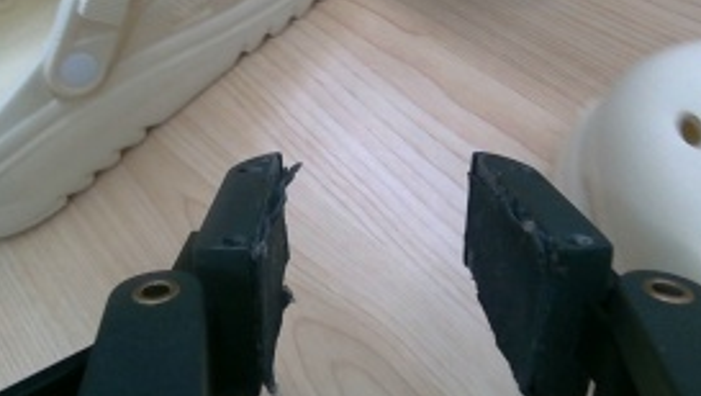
<question>What depth would a depth sensor at the camera report for the spot at (430, 394)? Round it.</question>
<answer>19 cm</answer>
<question>The spot at (430, 394) from the spot at (466, 96), distance? Round it.</question>
<answer>12 cm</answer>
<question>Which one is less deep in the scene, the spot at (250, 240) or the spot at (466, 96)?</question>
<answer>The spot at (250, 240)</answer>
<question>The spot at (668, 333) from the spot at (250, 240), distance? Round it.</question>
<answer>5 cm</answer>
<question>If I'm looking through this camera, how far away is the spot at (412, 39)? Round it.</question>
<answer>26 cm</answer>
<question>What's the as-the-crow-flies distance from the spot at (47, 1) to the spot at (196, 142)? Round it.</question>
<answer>10 cm</answer>
<question>Is the spot at (668, 333) set back farther from the camera than the spot at (196, 142)? (Y/N)</question>
<answer>N</answer>
<question>Find the distance between the spot at (47, 1) and the camera. Round it.</question>
<answer>26 cm</answer>
